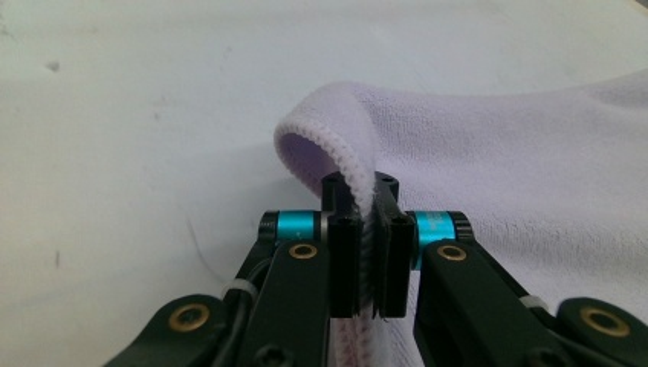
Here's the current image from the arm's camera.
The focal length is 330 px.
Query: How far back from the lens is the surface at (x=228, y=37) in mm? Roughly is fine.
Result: Its depth is about 195 millimetres.
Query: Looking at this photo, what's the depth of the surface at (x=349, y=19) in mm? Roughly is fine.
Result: Close to 232 millimetres.
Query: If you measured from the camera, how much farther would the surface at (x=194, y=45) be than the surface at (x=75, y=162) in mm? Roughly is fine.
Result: Around 54 millimetres deeper.
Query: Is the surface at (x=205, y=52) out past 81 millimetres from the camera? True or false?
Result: True
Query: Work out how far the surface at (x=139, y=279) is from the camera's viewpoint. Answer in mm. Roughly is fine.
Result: Depth: 113 millimetres.
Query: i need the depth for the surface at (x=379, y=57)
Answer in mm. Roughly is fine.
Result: The surface at (x=379, y=57) sits about 212 millimetres away.
